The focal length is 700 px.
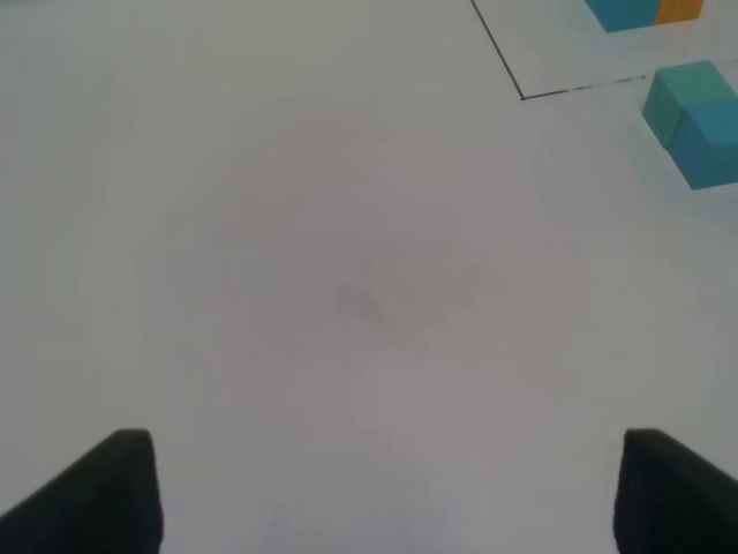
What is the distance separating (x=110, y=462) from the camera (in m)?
0.10

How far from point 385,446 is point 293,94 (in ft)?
0.97

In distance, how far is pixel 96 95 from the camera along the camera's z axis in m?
0.54

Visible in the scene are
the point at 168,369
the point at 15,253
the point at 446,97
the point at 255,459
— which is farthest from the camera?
the point at 446,97

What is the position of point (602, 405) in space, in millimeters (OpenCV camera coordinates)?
(122, 67, 377)

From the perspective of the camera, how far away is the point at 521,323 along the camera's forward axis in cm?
41.0

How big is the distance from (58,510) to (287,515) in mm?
267

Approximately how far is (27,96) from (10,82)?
0.079 ft

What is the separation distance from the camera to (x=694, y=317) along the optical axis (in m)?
0.41

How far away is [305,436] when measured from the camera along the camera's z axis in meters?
0.37

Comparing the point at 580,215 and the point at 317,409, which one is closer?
the point at 317,409

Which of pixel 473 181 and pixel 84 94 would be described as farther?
pixel 84 94

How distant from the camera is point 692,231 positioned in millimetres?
452

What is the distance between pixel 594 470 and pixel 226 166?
1.015 feet

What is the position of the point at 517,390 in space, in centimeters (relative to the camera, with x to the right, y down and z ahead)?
(7.7, 6.0, 38.3)

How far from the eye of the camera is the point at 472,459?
36.0 cm

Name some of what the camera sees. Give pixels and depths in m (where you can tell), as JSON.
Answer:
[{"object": "building block template", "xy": [640, 12]}, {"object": "scattered blocks", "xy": [698, 122], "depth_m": 0.459}]

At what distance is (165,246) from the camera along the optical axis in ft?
1.47
